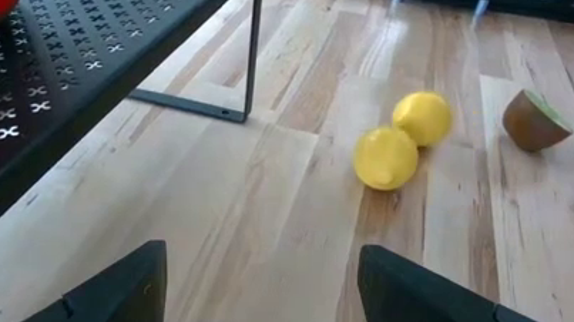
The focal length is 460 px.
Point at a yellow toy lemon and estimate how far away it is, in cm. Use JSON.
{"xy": [385, 160], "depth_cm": 31.3}
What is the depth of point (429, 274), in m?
0.09
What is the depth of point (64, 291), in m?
0.26
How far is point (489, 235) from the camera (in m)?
0.30
